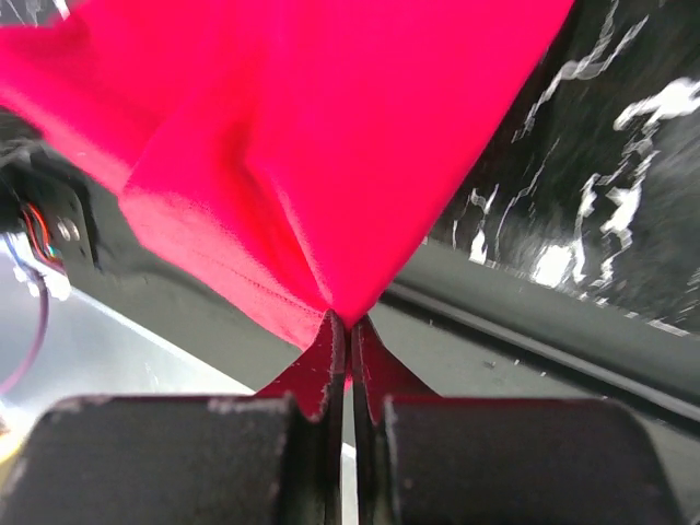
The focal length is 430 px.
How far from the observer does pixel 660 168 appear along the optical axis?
147 mm

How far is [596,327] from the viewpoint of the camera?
0.180 metres

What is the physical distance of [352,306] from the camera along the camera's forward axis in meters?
0.131

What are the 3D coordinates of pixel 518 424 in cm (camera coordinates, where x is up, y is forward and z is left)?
(-1.2, 3.3, -1.3)

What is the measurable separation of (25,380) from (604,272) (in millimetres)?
674

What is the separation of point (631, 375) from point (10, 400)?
2.557ft

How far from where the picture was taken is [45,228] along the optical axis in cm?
35.9

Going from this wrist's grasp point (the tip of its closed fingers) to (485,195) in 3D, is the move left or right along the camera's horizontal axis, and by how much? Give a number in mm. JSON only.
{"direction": "right", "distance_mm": 57}

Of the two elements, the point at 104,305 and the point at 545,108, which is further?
the point at 104,305

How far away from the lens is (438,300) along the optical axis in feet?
0.698

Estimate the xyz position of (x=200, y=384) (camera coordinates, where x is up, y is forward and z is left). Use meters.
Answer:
(-0.095, 0.347, 0.125)

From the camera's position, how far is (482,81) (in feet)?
0.478

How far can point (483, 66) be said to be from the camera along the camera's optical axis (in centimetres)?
14.5

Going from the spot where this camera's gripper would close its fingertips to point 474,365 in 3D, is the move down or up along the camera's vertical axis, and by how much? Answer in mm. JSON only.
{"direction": "down", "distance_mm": 30}

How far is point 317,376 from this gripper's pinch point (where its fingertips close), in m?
0.059

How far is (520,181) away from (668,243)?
0.057 m

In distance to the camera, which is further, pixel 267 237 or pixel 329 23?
pixel 329 23

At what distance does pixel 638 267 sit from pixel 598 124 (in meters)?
0.057

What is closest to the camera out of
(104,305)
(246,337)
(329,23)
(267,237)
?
(267,237)

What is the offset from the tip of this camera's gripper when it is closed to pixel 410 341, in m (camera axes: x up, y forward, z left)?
(-0.020, 0.079, -0.032)

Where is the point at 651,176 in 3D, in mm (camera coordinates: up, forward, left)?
(32, 149, -104)

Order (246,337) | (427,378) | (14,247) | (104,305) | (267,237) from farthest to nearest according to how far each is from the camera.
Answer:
(14,247), (104,305), (246,337), (427,378), (267,237)

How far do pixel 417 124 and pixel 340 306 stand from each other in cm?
7.0

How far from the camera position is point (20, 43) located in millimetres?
152

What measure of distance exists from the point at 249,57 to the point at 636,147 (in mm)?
150

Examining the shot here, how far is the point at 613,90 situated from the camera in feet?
0.473
